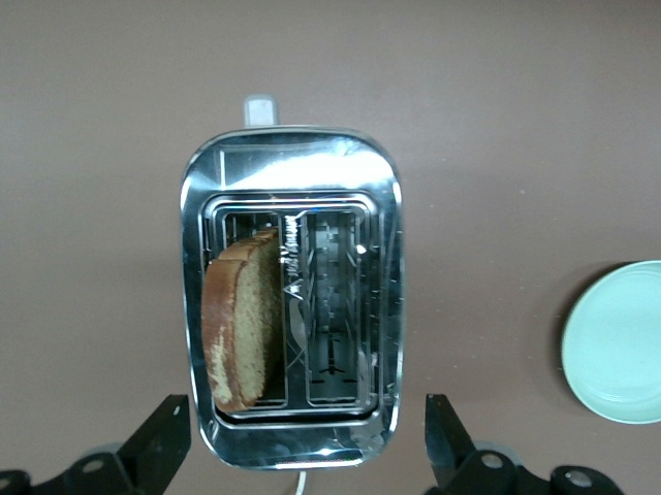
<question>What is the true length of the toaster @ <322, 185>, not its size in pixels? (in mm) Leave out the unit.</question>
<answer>246</answer>
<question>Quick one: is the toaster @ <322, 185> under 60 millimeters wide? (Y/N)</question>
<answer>N</answer>
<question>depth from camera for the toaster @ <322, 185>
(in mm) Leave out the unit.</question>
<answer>263</answer>
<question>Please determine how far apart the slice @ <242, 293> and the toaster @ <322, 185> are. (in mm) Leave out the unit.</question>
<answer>87</answer>
